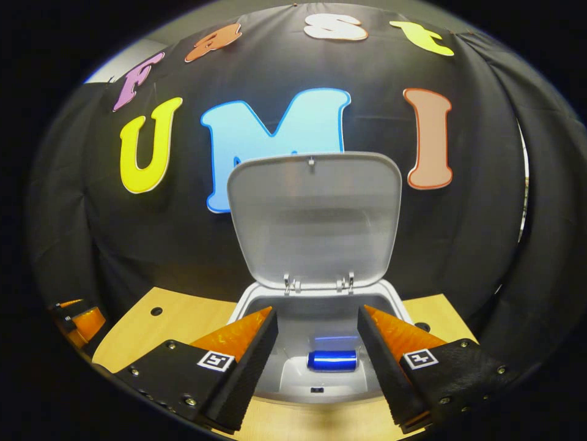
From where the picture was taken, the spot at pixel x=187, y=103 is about 36.6 cm away.
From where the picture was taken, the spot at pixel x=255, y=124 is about 36.0 cm away.
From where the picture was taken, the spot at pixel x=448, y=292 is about 46.4 cm away.
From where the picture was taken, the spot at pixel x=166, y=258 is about 53.9 cm away.
